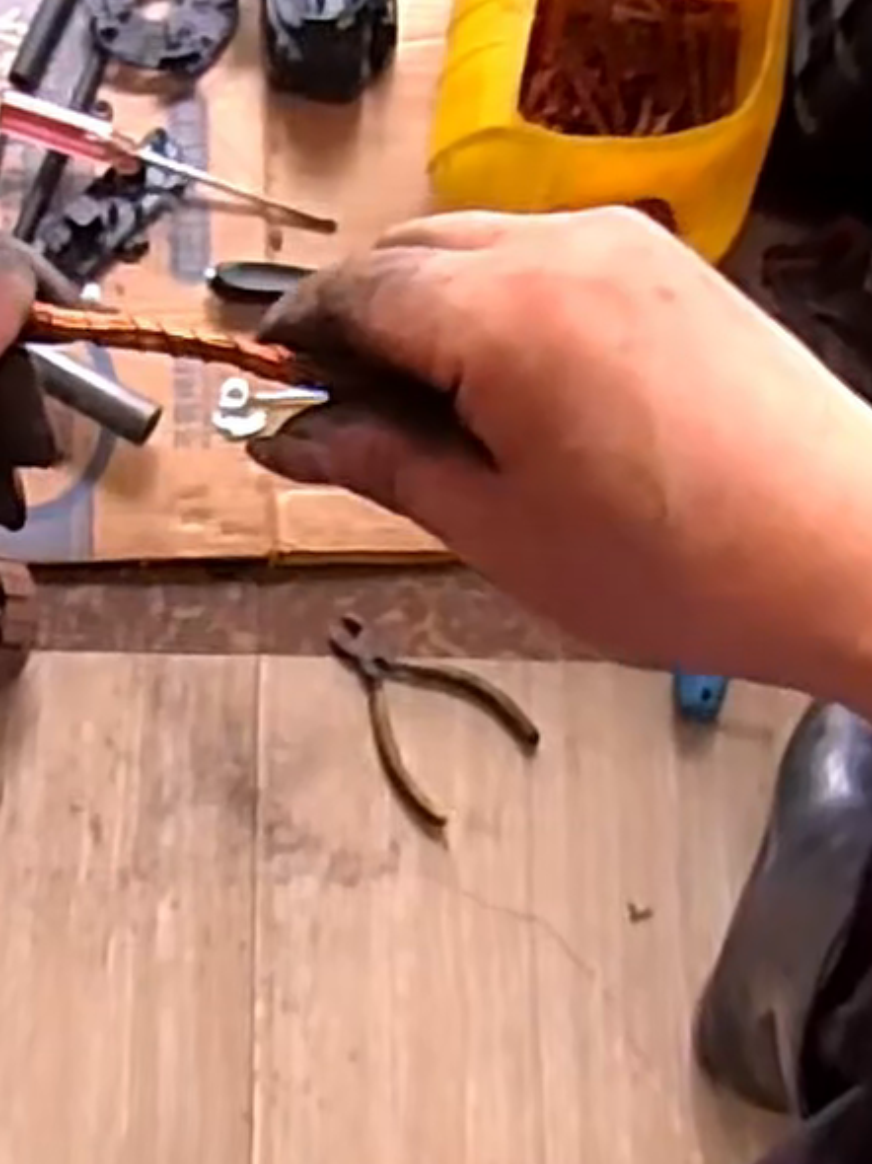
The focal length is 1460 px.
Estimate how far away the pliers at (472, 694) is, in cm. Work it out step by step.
Edges: (343, 616), (443, 840)
True size across the line of sight ≈ 13.4 cm
Size in pixels = √((443 − 343)² + (840 − 616)²) = 245 px
Distance from the camera = focal length × true size ÷ size in pixels = 1460 × 13.4 ÷ 245 = 79.9 cm
